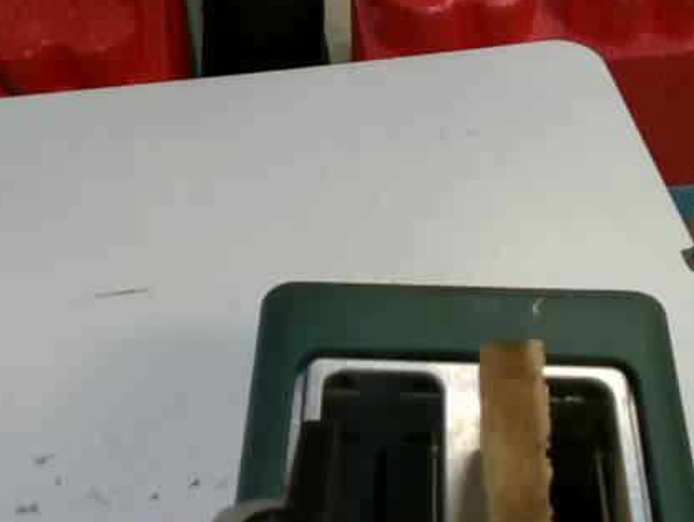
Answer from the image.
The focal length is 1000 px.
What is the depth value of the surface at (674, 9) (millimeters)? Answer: Looks like 790 mm.
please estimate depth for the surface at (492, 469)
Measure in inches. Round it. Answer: Depth: 9 in.
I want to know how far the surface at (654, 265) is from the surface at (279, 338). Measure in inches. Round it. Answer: Just about 11 in.
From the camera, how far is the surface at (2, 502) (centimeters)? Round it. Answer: The depth is 45 cm.
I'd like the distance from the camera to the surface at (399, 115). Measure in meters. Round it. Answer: It's 0.61 m away.
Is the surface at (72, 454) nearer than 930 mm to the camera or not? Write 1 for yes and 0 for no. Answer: 1
